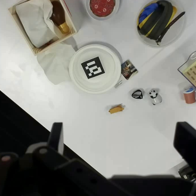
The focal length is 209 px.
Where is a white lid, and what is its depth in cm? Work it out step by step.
Location: (108, 76)
Edges: (69, 69), (120, 69)
Span in the image = 120 - 69 = 51 px
True span ≈ 15.3 cm
Depth = focal length * true span / span in the image = 209 * 15.3 / 51 = 62.7 cm
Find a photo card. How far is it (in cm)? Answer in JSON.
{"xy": [129, 69], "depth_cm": 62.2}
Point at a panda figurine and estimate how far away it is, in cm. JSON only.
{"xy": [154, 97], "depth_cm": 64.7}
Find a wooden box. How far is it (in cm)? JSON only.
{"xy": [21, 30], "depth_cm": 53.7}
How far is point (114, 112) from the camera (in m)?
0.696
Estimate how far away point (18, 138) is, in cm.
183.7
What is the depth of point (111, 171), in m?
0.822
